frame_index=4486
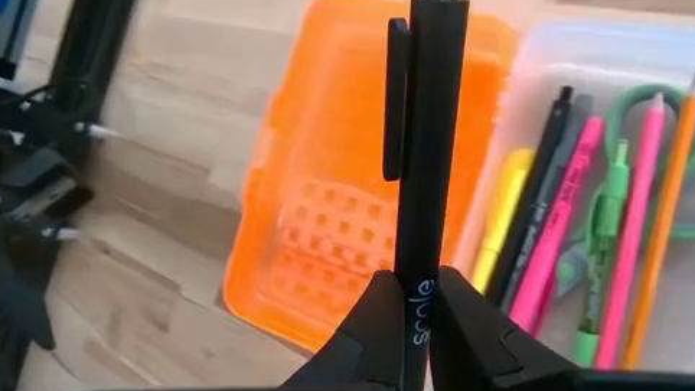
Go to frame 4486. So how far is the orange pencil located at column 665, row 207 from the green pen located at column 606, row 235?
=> The green pen located at column 606, row 235 lies at a distance from the orange pencil located at column 665, row 207 of about 29 millimetres.
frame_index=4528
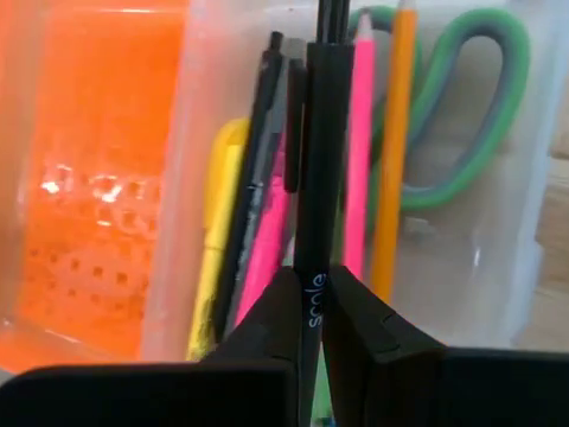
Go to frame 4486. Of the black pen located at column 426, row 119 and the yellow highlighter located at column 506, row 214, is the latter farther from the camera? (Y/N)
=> Y
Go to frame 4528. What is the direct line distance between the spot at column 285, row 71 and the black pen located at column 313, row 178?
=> Measured point to point, the spot at column 285, row 71 and the black pen located at column 313, row 178 are 98 millimetres apart.
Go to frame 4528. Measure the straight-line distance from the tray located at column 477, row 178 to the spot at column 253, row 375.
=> The estimated distance from the spot at column 253, row 375 to the tray located at column 477, row 178 is 132 millimetres.
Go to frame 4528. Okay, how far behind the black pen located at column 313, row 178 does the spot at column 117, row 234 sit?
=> Measured from the camera, the spot at column 117, row 234 sits behind the black pen located at column 313, row 178 by 125 millimetres.
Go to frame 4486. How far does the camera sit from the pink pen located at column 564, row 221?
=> The range from the camera to the pink pen located at column 564, row 221 is 241 millimetres.
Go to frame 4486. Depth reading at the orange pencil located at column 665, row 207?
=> In camera coordinates, the orange pencil located at column 665, row 207 has a depth of 216 millimetres.
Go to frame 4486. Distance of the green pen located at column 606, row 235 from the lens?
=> The distance from the camera to the green pen located at column 606, row 235 is 225 millimetres.
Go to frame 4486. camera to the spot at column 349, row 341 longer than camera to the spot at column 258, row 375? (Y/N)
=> N
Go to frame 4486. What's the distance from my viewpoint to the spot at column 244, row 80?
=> Measured from the camera, the spot at column 244, row 80 is 390 millimetres away.
